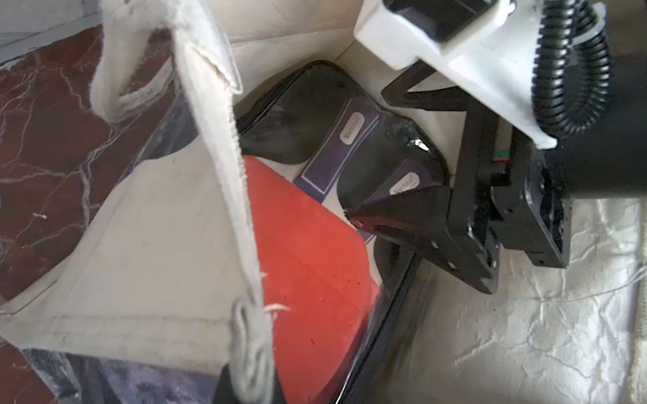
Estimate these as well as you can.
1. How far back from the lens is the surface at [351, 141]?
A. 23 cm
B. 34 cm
B
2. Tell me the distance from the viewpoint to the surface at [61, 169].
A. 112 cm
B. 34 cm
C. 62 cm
B
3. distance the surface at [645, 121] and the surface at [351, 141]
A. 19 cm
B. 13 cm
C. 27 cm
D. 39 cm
A
